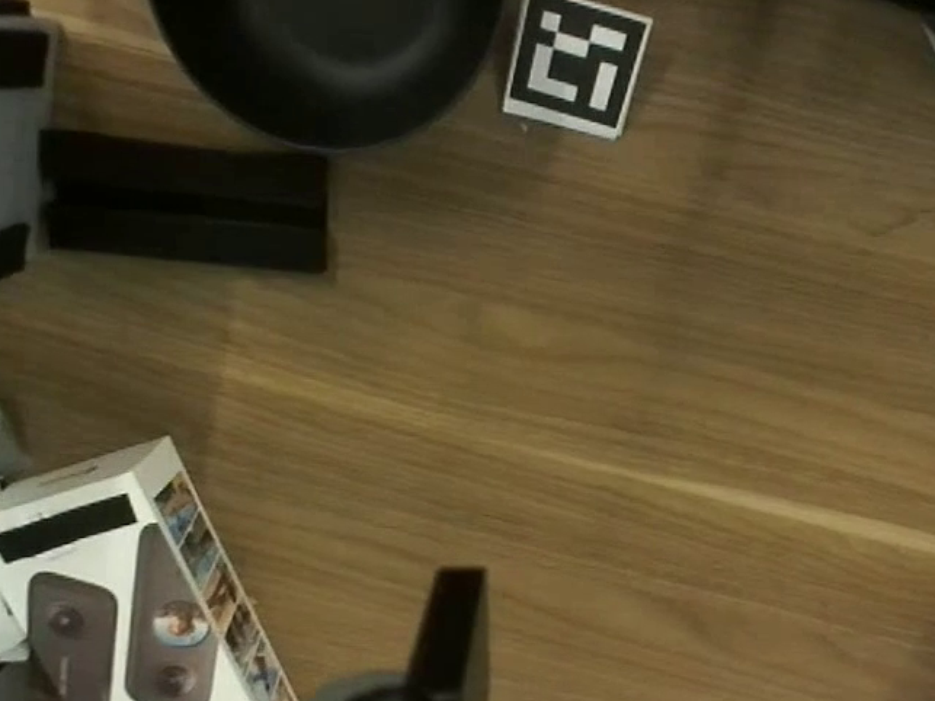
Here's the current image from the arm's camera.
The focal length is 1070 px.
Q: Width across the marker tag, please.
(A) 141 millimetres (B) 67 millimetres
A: (B) 67 millimetres
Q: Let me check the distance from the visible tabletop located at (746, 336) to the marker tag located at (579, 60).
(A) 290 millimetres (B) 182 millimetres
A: (B) 182 millimetres
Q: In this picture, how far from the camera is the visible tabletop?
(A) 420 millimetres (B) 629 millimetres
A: (B) 629 millimetres
